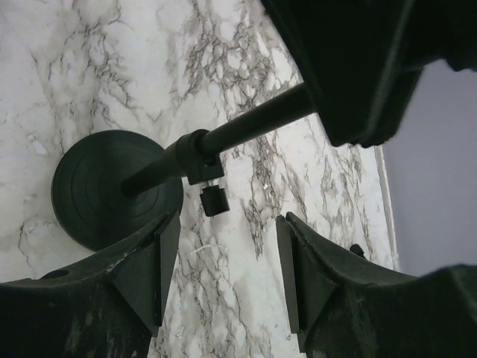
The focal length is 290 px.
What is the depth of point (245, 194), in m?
0.35
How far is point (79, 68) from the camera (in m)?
0.27
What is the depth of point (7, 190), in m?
0.21
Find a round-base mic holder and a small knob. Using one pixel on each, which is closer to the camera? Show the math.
Round-base mic holder: pixel (95, 212), depth ≈ 23.5 cm
Small knob: pixel (214, 201), depth ≈ 15.6 cm
Comparison: 15.6 < 23.5
Closer: small knob
